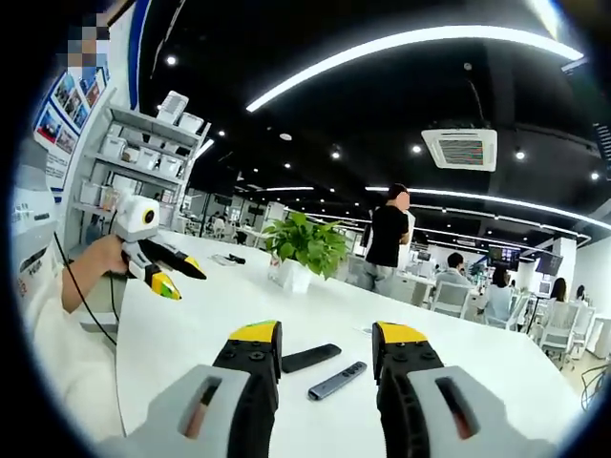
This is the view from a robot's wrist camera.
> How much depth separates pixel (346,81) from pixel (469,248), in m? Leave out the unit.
3.05
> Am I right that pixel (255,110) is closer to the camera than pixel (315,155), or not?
yes
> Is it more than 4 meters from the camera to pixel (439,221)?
yes
